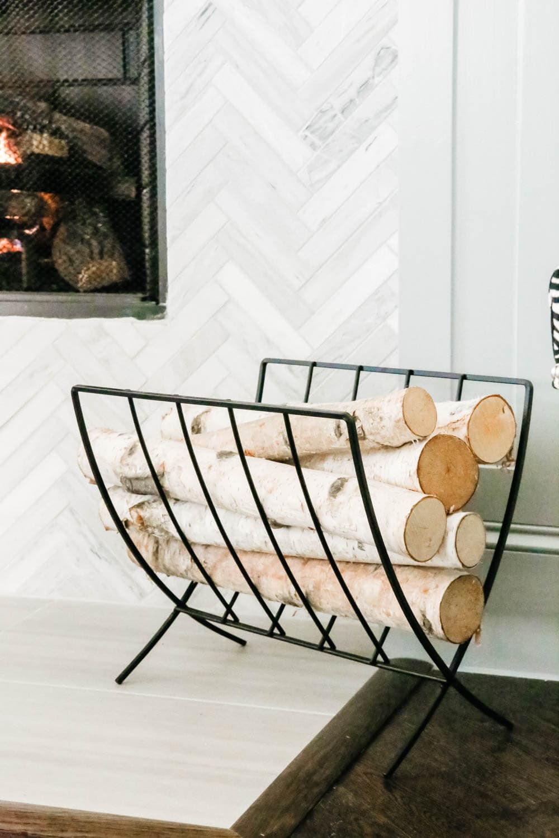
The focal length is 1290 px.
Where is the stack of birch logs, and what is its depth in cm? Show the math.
Pixel: (398, 487)
Endpoints: (83, 471), (482, 521)
Span in the image = sqrt((482 - 83)**2 + (521 - 471)**2) = 402 px
Real span ~ 37.1 cm
Distance from the camera = focal length * real span / span in the image = 1290 * 37.1 / 402 = 119.1 cm
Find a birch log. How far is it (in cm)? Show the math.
Pixel: (256, 533)
Endpoints: (102, 509), (474, 563)
Span in the image = sqrt((474 - 102)**2 + (563 - 509)**2) = 376 px
Real span ~ 36.5 cm
Distance from the camera = focal length * real span / span in the image = 1290 * 36.5 / 376 = 125.2 cm
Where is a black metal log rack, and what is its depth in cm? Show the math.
Pixel: (266, 609)
Endpoints: (75, 412), (511, 723)
Span in the image = sqrt((511 - 75)**2 + (723 - 412)**2) = 536 px
Real span ~ 51.3 cm
Distance from the camera = focal length * real span / span in the image = 1290 * 51.3 / 536 = 123.5 cm
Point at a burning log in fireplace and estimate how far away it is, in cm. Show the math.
Pixel: (88, 249)
Endpoints: (74, 204), (100, 287)
Span in the image = sqrt((100 - 74)**2 + (287 - 204)**2) = 87 px
Real span ~ 10.7 cm
Distance from the camera = focal length * real span / span in the image = 1290 * 10.7 / 87 = 158.7 cm
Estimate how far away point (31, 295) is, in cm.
159.0
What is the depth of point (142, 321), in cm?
154.8
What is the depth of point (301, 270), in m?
1.473
